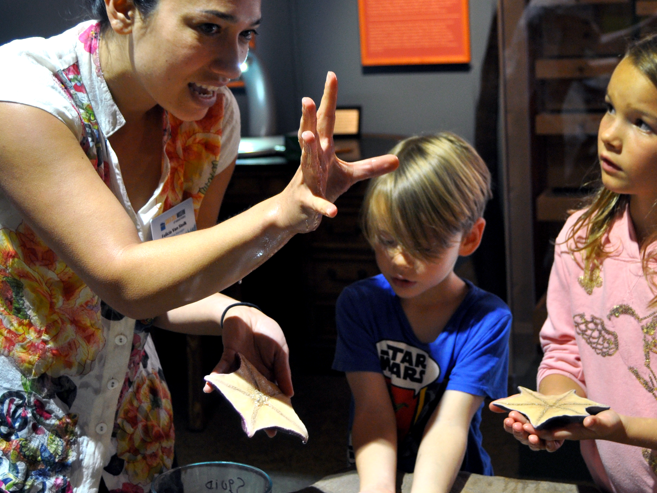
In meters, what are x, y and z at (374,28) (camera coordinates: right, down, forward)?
(0.20, -0.95, 3.80)

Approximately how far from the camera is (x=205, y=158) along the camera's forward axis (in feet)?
4.88

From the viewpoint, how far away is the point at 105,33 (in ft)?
4.22

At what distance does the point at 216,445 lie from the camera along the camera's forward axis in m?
3.01

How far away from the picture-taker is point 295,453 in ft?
9.62

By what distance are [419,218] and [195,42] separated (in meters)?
0.52

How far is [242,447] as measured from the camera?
3.01m

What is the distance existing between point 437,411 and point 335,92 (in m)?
0.66

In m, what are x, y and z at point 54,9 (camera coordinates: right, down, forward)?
(-1.08, -0.94, 3.50)

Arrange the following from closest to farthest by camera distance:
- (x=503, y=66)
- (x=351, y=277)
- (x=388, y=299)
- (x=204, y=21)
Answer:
(x=204, y=21) → (x=388, y=299) → (x=503, y=66) → (x=351, y=277)

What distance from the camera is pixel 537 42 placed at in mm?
2336

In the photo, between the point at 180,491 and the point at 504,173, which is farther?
the point at 504,173

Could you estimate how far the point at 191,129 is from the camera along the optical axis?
1451 millimetres

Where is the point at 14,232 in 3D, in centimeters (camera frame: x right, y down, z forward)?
(-43, -2, 121)

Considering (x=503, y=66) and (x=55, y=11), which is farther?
(x=55, y=11)

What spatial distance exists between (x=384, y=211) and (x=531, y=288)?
3.68 ft

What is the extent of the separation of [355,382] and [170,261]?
615 millimetres

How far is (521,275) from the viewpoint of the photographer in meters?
2.52

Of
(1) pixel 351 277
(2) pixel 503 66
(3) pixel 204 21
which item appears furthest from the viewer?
(1) pixel 351 277

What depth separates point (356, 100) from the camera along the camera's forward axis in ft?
12.8

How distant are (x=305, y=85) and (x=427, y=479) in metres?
2.88

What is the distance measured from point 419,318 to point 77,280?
0.60 meters

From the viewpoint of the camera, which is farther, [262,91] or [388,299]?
[262,91]
